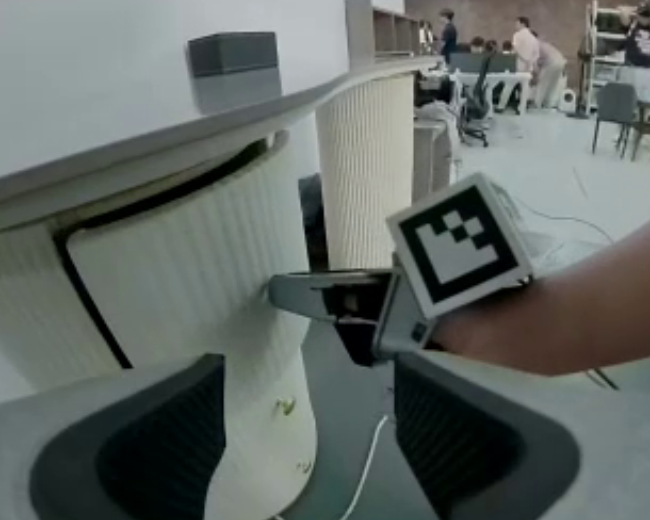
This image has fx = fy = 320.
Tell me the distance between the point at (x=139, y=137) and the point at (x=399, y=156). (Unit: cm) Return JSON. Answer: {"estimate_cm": 86.5}
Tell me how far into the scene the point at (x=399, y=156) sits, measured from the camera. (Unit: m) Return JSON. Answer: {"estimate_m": 0.885}
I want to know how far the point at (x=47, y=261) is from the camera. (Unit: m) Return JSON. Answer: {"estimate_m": 0.176}
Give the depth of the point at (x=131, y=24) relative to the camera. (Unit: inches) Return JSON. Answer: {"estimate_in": 20.8}
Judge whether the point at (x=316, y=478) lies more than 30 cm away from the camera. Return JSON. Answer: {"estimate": true}
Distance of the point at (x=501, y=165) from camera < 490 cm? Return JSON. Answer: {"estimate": true}
